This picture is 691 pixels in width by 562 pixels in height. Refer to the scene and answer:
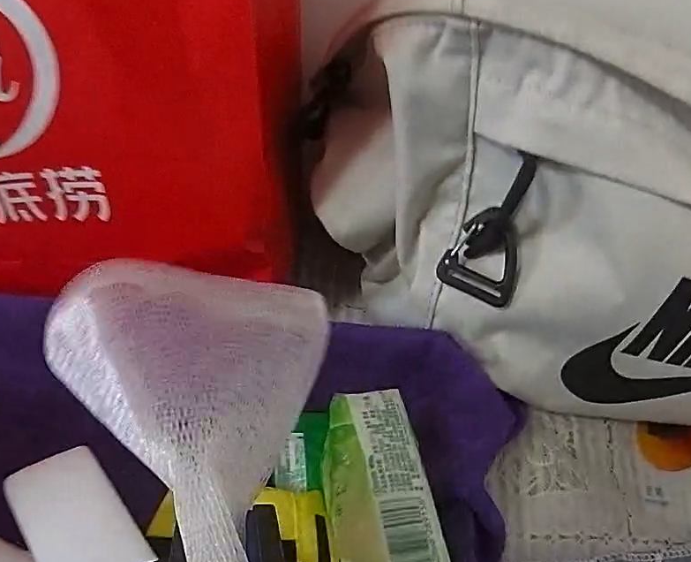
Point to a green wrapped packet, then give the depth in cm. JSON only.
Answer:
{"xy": [383, 497], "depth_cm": 15.0}

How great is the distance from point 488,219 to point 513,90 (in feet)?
0.173

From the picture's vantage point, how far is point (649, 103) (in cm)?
18.0

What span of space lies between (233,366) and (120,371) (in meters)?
0.025

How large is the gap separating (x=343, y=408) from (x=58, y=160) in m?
0.147

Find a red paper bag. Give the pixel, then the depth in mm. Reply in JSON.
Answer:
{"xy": [56, 37], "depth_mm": 160}

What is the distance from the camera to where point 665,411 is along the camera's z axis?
237 mm

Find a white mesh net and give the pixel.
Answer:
[189,382]

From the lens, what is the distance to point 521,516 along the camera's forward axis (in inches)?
8.44

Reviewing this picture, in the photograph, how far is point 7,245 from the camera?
0.226 meters

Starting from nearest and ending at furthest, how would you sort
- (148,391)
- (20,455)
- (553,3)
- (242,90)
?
(148,391)
(242,90)
(20,455)
(553,3)

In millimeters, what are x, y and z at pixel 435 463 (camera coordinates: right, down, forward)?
(36, 67, 196)

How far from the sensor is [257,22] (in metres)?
0.170

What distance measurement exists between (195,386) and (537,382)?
174mm

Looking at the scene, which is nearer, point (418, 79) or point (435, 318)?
point (418, 79)

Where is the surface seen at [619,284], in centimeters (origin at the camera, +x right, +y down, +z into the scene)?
(11.3, -0.3, 20.3)

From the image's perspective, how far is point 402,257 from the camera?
0.240 meters

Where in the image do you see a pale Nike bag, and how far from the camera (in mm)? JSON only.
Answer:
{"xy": [630, 205], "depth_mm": 191}

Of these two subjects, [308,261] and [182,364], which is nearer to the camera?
[182,364]

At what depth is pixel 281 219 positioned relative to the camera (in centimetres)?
24.3

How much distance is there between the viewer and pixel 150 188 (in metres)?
0.206
